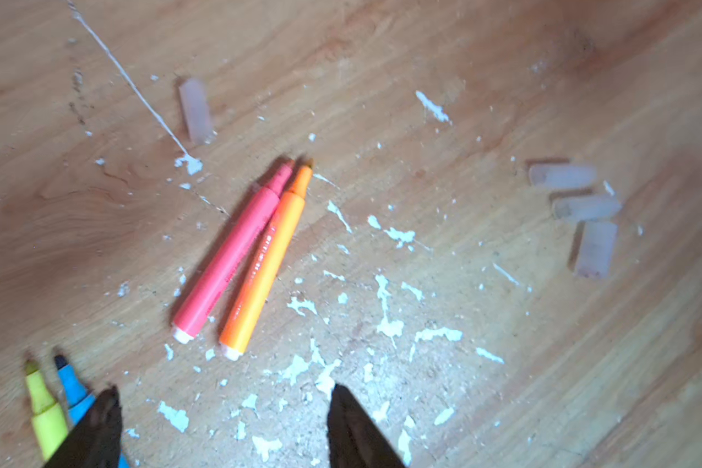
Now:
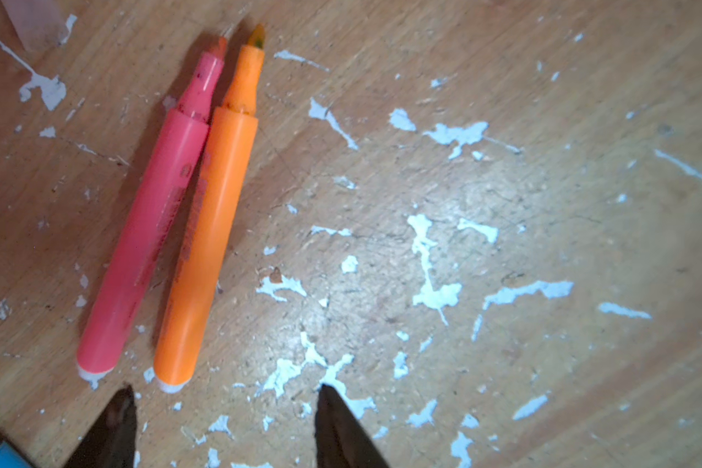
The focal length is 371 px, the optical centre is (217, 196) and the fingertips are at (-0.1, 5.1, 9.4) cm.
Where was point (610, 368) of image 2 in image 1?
[486, 394]
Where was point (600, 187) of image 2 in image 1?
[470, 278]
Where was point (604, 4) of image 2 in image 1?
[463, 189]
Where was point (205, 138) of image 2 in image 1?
[276, 206]
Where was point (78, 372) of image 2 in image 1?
[164, 343]
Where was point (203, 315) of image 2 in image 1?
[256, 316]
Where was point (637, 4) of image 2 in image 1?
[477, 192]
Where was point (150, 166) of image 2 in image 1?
[243, 215]
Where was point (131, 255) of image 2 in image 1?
[223, 263]
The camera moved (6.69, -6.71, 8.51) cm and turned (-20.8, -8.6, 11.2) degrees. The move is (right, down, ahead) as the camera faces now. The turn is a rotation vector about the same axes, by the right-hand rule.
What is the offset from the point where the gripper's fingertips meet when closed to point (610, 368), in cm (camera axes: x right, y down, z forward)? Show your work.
In image 1: (486, 394)
Lens distortion: small
With the camera's turn undone = (486, 394) rotated by (20.8, 8.6, -11.2) degrees = (571, 198)
Shift in y = 198 - 368 = -170 px
Pixels from centre = 198 - 196 = 2 px
Depth = (focal length · move down - pixels from centre · move ahead) / shift = (371 · (-6.71) - 2 · 8.51) / (-170) = (-2489.41 - 17.02) / (-170) = -2506.43 / (-170) = 14.7 cm
Right of the camera ≈ 15.6 cm
Down from the camera ≈ 6.5 cm
From the fingertips = (right, down, depth) - fingertips = (15.6, 6.5, 14.7) - (-0.1, 5.1, 9.4) = (15.7, 1.4, 5.3) cm
Between the fingers? no
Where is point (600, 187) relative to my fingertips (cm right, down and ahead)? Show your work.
In image 1: (470, 278)
Lens distortion: small, but non-square pixels can throw off triangulation
Depth ≈ 13.0 cm
Right of the camera = (x - centre x) · depth / focal length = (600 - 217) · 13.0 / 371 = 13.4 cm
Down from the camera = (y - centre y) · depth / focal length = (187 - 196) · 13.0 / 371 = -0.3 cm
From the fingertips = (right, down, depth) - fingertips = (13.4, -0.3, 13.0) - (-0.1, 5.1, 9.4) = (13.5, -5.4, 3.6) cm
Between the fingers? no
